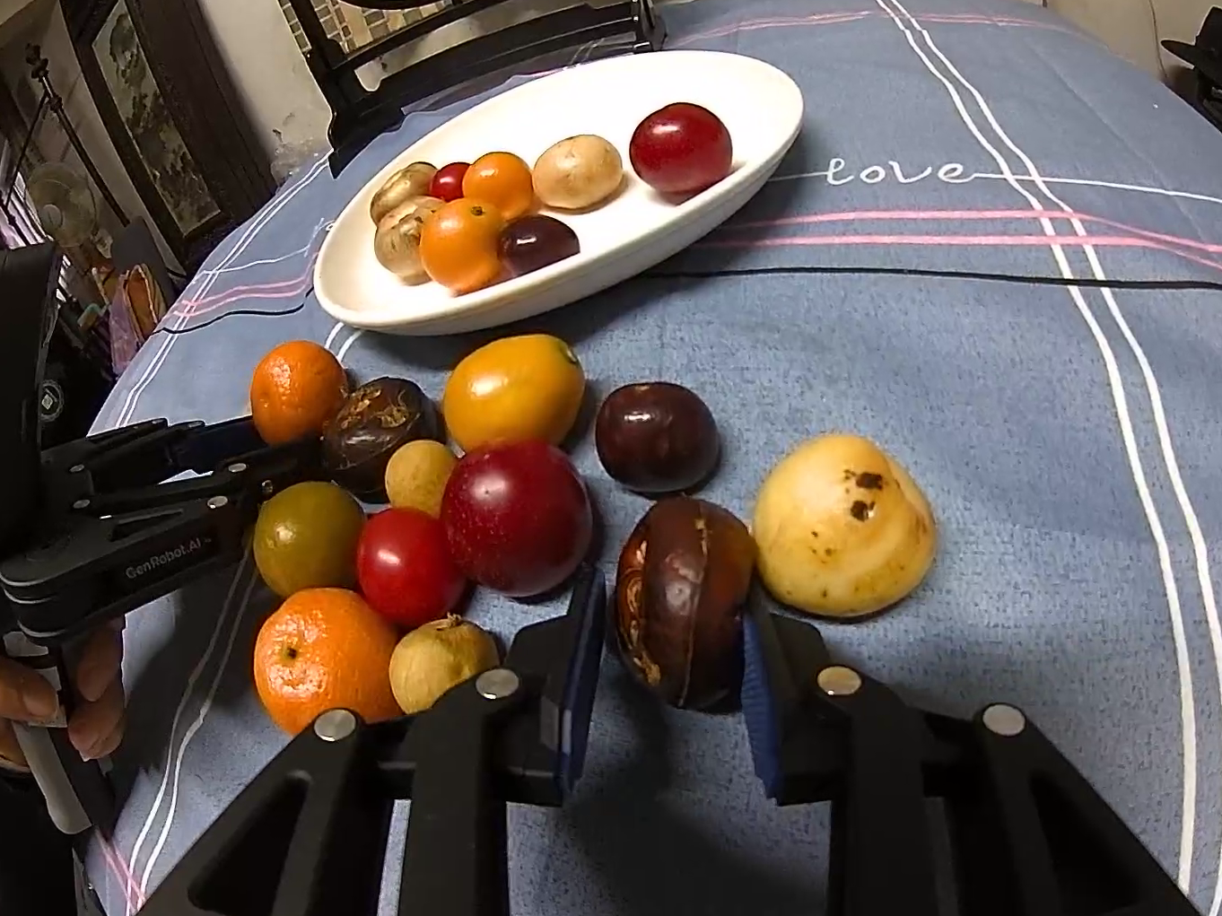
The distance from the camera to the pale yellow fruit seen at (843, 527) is 10 centimetres.
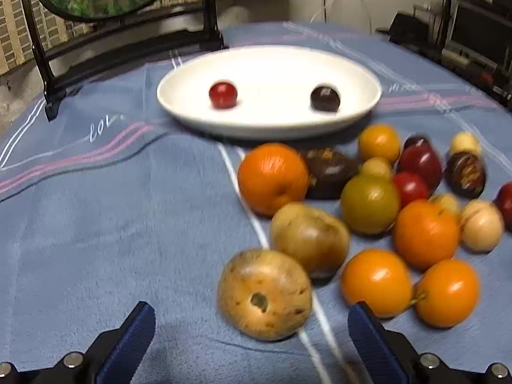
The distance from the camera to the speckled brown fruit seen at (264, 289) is 12 centimetres.
